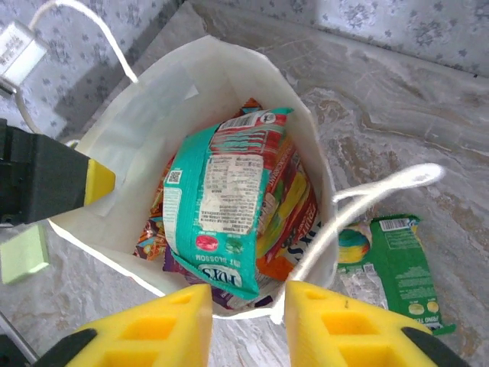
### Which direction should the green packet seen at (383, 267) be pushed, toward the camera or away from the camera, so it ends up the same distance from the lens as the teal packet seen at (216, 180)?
toward the camera

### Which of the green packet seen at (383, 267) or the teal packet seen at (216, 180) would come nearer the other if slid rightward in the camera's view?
the teal packet

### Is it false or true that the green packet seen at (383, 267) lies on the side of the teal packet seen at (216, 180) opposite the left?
true

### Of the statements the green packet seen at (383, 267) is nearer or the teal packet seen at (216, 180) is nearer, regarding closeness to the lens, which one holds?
the teal packet is nearer

